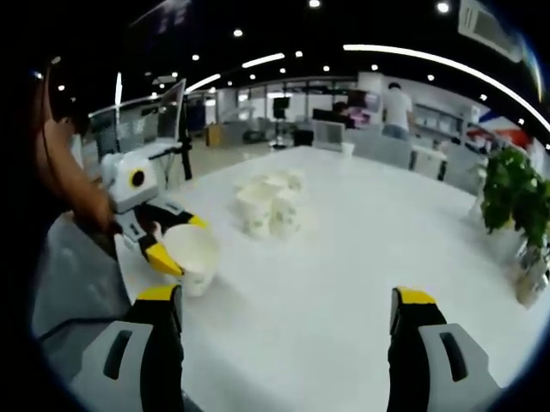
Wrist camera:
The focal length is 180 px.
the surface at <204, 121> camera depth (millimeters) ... 4817
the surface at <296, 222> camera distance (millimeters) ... 342
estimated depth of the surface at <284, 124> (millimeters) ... 4839
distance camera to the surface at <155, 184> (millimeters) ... 218
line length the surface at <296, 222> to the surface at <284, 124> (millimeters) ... 5124
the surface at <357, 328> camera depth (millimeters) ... 182
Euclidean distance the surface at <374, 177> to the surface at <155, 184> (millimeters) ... 750
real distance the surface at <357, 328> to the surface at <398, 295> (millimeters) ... 146
